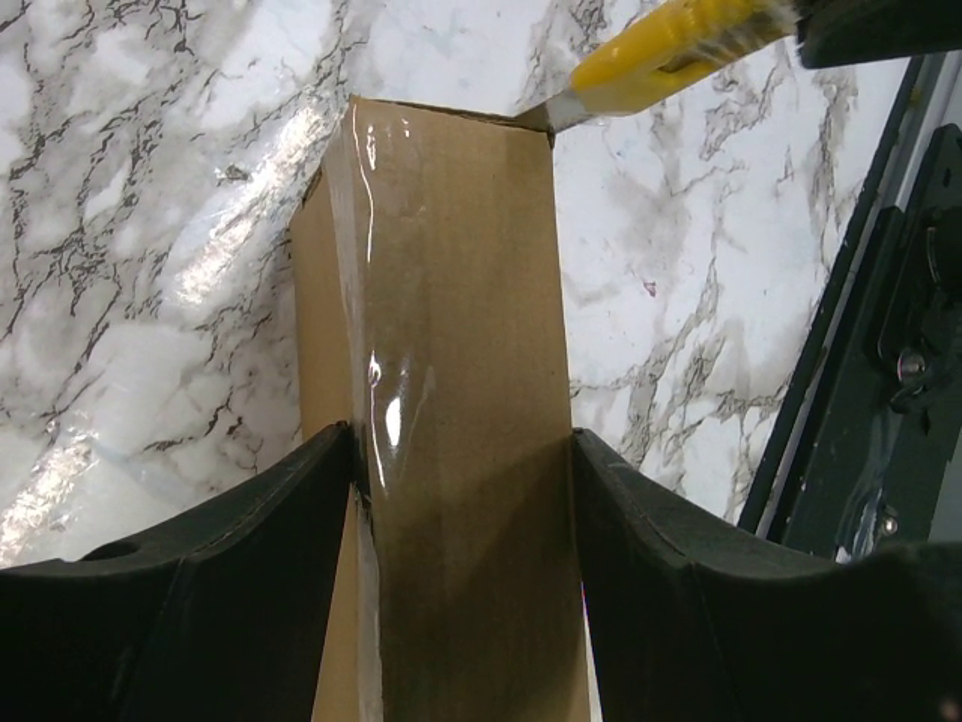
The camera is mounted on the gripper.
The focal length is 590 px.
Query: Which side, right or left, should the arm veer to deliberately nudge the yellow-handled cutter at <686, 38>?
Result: right
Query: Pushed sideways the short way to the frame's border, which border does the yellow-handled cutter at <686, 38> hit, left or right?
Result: right
